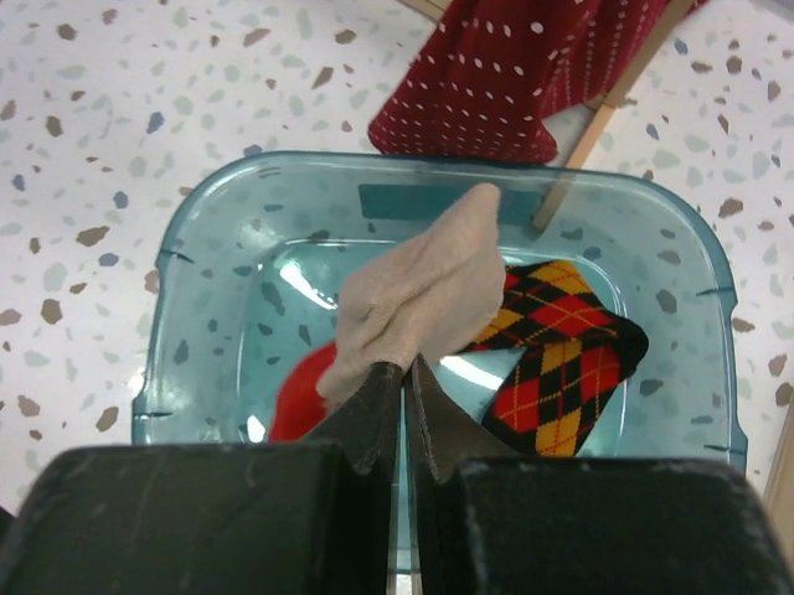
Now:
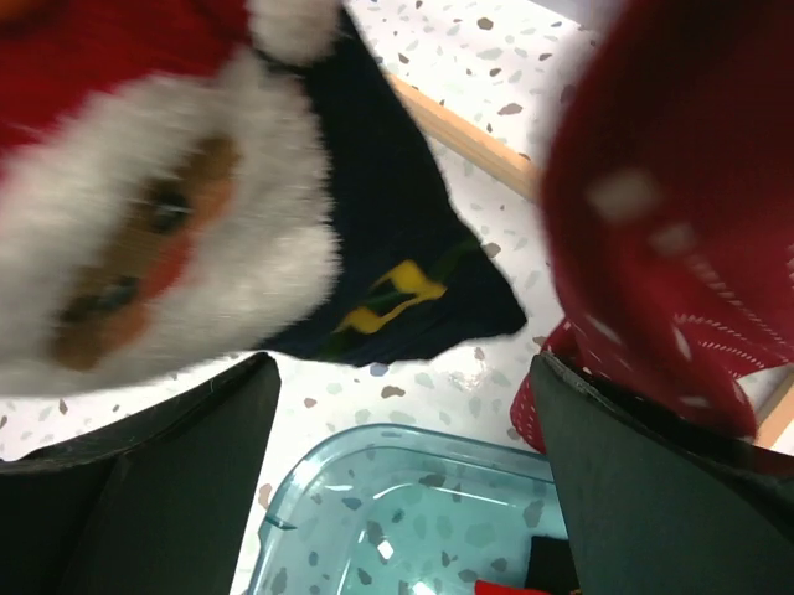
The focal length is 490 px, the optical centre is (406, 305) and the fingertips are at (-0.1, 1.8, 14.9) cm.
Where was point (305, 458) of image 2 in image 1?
[197, 190]
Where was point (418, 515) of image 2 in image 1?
[308, 268]
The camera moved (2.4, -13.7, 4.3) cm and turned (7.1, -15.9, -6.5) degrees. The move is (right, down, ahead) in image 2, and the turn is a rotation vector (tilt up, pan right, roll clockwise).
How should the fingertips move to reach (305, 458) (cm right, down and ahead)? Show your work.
Same point in image 1: (197, 190)
Lens distortion: small
Corrected for the turn = (197, 190) rotated by (-7.1, 15.9, 6.5) degrees = (356, 245)
Shift in y = 245 − 458 = -213 px
Pixels from centre = 245 − 305 = -60 px
Depth = (focal length × move down − pixels from centre × move ahead) ÷ shift = (490 × (-13.7) − (-60) × 4.3) ÷ (-213) = (-6713 − (-258)) ÷ (-213) = -6455 ÷ (-213) = 30.3 cm
Right of the camera = (x − centre x) × depth ÷ focal length = (305 − 406) × 30.3 ÷ 490 = -6.2 cm
Down from the camera = (y − centre y) × depth ÷ focal length = (458 − 305) × 30.3 ÷ 490 = 9.5 cm
From the fingertips = (right, down, depth) − fingertips = (-6.2, 9.5, 30.3) − (-0.1, 1.8, 14.9) = (-6.1, 7.7, 15.4) cm
Between the fingers? no
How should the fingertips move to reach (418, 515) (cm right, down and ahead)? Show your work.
Same point in image 1: (308, 268)
Lens distortion: small
Corrected for the turn = (308, 268) rotated by (-7.1, 15.9, 6.5) degrees = (447, 326)
Shift in y = 326 − 515 = -189 px
Pixels from centre = 326 − 305 = 21 px
Depth = (focal length × move down − pixels from centre × move ahead) ÷ shift = (490 × (-13.7) − 21 × 4.3) ÷ (-189) = (-6713 − 90.3) ÷ (-189) = -6803.3 ÷ (-189) = 36.0 cm
Right of the camera ≈ 0.9 cm
Down from the camera ≈ 15.6 cm
From the fingertips = (right, down, depth) − fingertips = (0.9, 15.6, 36.0) − (-0.1, 1.8, 14.9) = (1.0, 13.8, 21.1) cm
Between the fingers? no
